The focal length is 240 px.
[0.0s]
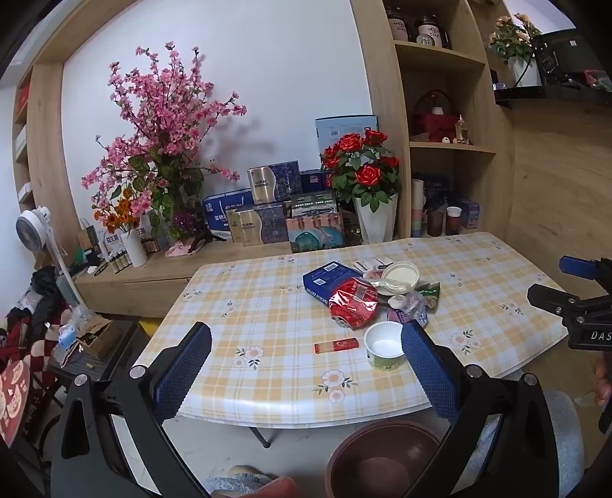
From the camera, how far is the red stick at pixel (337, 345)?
About 0.433 m

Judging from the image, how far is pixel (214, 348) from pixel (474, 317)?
About 0.595 m

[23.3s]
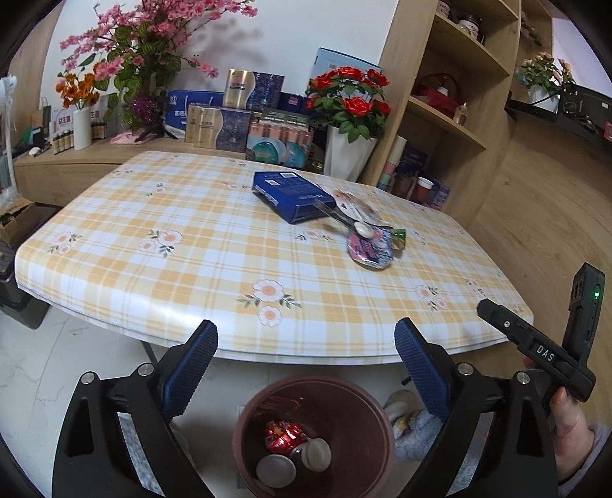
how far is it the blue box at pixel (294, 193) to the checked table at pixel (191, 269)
About 0.250 m

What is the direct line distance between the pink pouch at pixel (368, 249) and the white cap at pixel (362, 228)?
About 0.038 m

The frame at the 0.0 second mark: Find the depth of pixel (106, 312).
About 1.065 m

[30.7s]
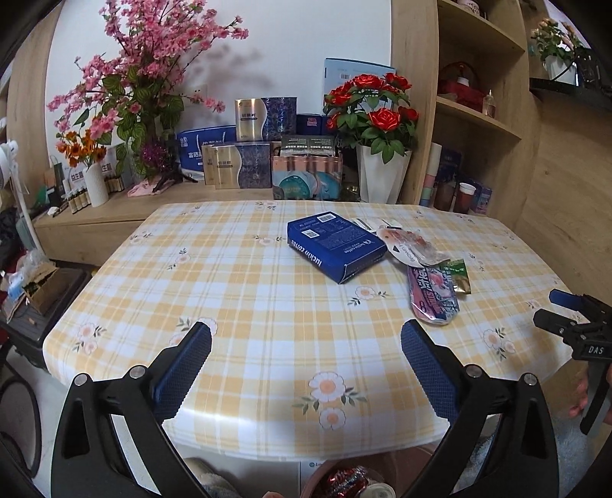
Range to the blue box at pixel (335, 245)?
About 0.383 m

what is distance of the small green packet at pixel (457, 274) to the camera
About 0.355 m

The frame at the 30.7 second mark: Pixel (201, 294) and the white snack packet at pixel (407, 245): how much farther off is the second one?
About 0.069 m

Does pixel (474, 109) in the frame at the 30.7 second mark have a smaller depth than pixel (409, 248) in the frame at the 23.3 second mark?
No

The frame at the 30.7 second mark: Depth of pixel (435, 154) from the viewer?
About 0.607 m

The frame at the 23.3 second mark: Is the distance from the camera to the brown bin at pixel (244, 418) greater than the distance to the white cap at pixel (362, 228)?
No

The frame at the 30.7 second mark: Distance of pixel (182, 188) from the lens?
About 0.836 m

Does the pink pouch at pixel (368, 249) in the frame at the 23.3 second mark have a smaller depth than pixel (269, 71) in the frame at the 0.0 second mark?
Yes

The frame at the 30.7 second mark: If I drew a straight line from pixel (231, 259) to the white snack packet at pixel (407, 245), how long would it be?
About 0.319 m

